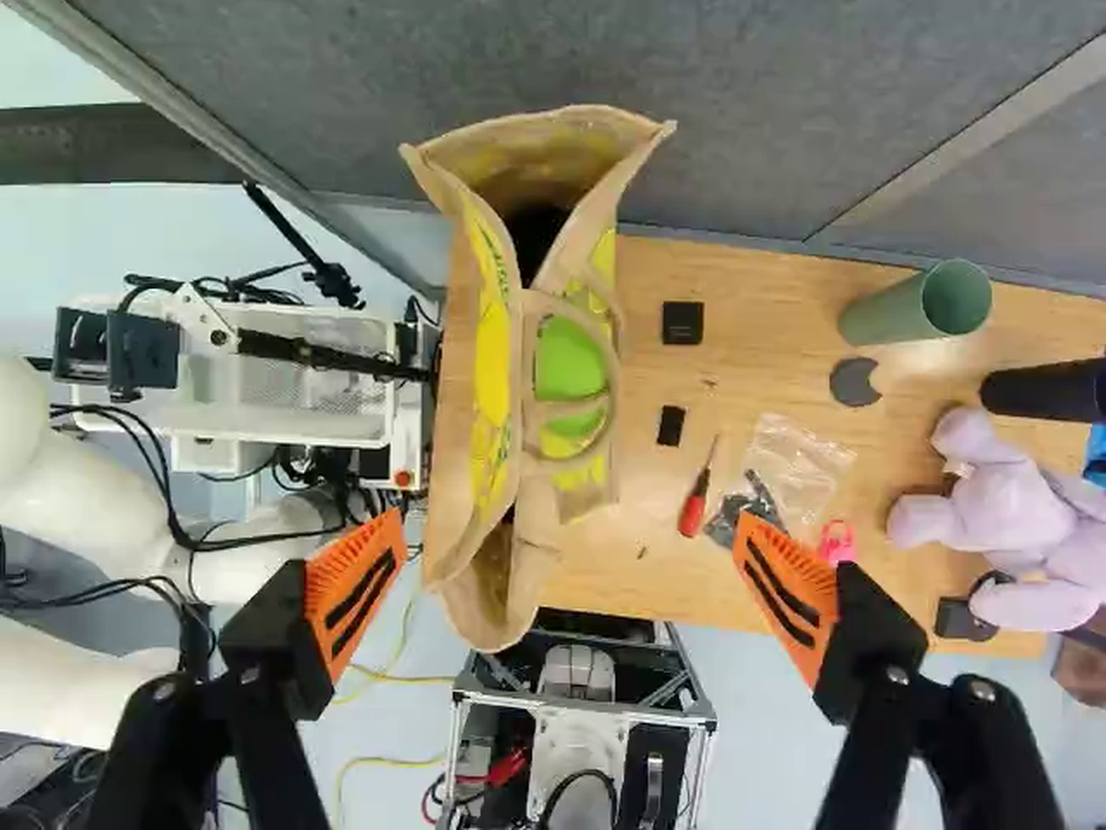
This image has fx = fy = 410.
Operator: If this photo were flipped top-to-bottom, on which side would the green cup appear, left or right?
Robot: right
Operator: Suppose a robot must pull the green cup, not push it, so it ends up further off-centre in the image. Which side of the green cup should the gripper hold, left or right?
Robot: right
